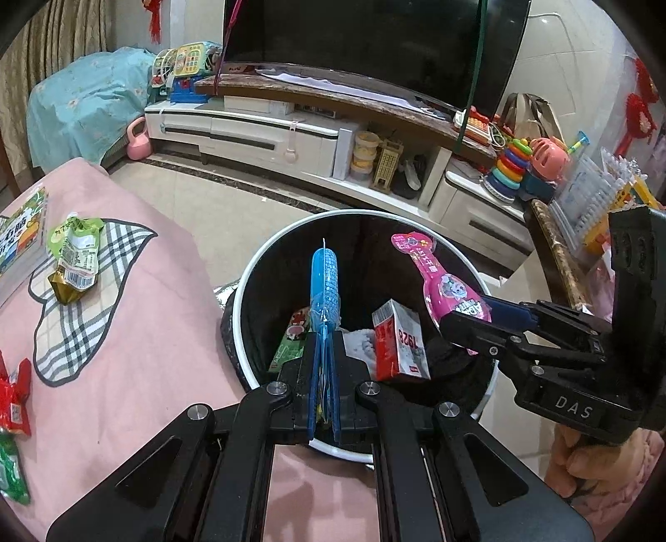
Which object has the greater depth, the surface at (218, 84) or the surface at (215, 155)? Farther: the surface at (215, 155)
Estimate the camera's range to the surface at (374, 355). Roughly is fine. The camera is 25 centimetres from the surface at (374, 355).
Find the depth of the surface at (399, 109). Roughly is fine. The camera is 74 centimetres from the surface at (399, 109).
Say whether the surface at (207, 392) sits closer to the lens than the surface at (192, 205) does. Answer yes or no. Yes
Give me the depth of the surface at (207, 94). Roughly is fine. I'd estimate 84 centimetres.
What's the spatial distance between the surface at (215, 155) and the surface at (207, 392)? Roughly is fine. The distance is about 121 centimetres.
Distance between the surface at (399, 109) and the surface at (207, 94) please
Roughly is fine. Best guess: 81 centimetres.
